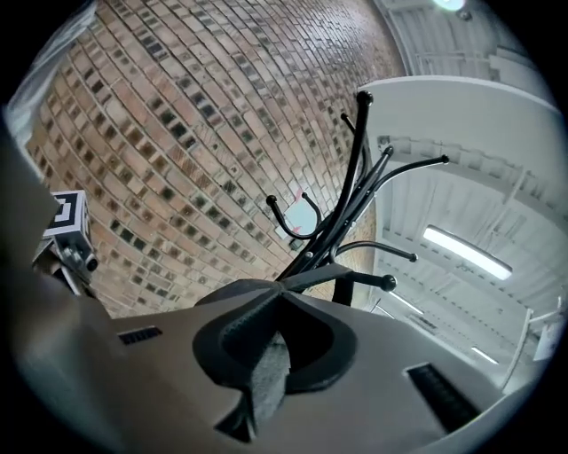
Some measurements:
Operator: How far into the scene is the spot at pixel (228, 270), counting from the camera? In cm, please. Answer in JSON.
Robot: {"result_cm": 64.1}
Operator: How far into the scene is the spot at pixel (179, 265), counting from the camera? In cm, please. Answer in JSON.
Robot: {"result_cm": 49.5}
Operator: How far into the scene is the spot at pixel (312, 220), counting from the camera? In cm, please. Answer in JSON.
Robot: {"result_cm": 83.5}
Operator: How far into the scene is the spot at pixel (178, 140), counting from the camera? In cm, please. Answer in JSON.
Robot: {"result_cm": 34.4}
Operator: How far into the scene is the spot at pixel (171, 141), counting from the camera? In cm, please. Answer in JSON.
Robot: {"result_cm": 33.2}
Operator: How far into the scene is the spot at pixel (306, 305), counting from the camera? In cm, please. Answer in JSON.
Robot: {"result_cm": 8.3}
